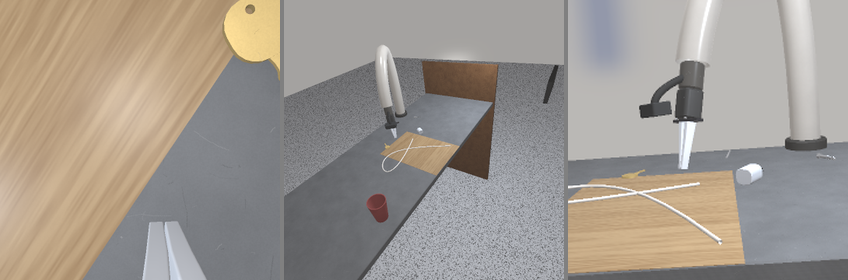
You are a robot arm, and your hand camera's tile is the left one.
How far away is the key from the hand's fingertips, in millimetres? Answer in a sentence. The key sits 91 mm from the gripper's fingertips.
